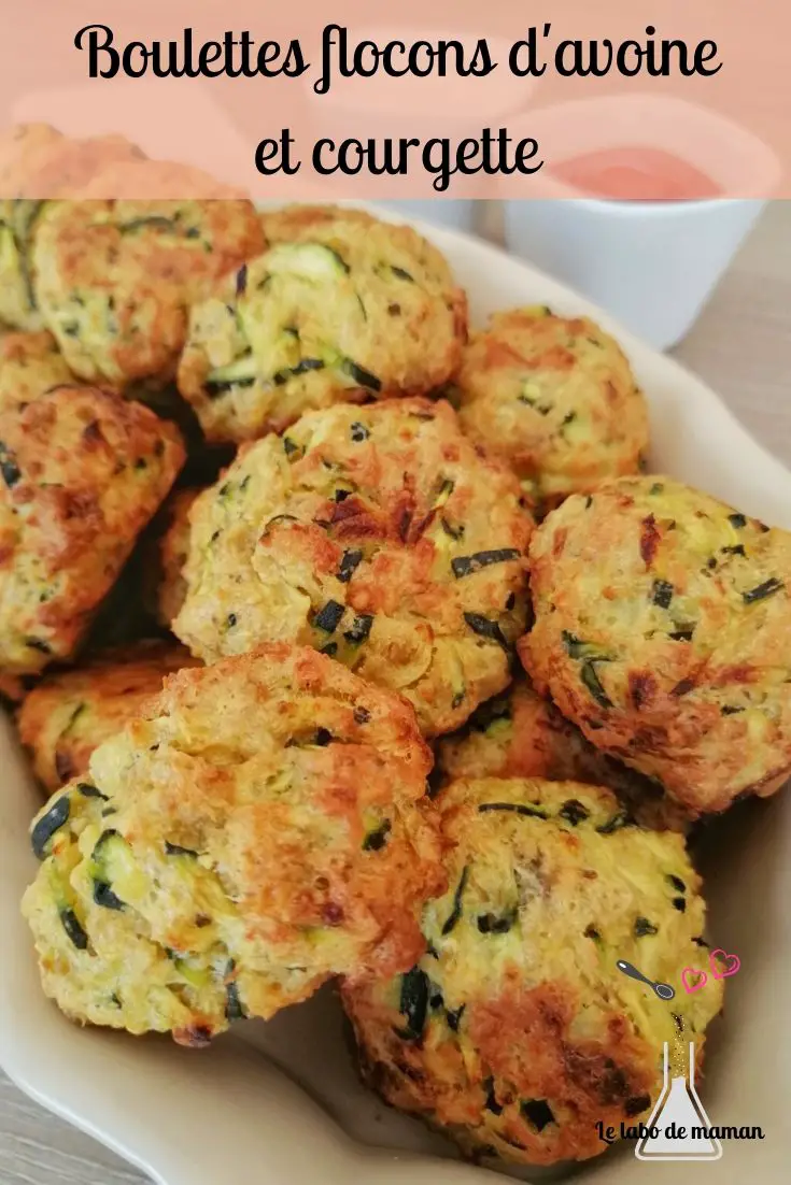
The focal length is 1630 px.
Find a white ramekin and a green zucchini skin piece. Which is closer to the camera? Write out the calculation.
White ramekin: at (640, 234), depth: about 35.5 cm
Green zucchini skin piece: at (414, 1002), depth: about 23.4 cm
Depths: 23.4 < 35.5
Closer to the camera: green zucchini skin piece
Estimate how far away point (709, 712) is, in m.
0.240
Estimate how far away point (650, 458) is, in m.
0.292
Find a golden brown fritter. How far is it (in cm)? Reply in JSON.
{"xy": [237, 847], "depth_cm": 20.9}
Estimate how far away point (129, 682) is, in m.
0.269
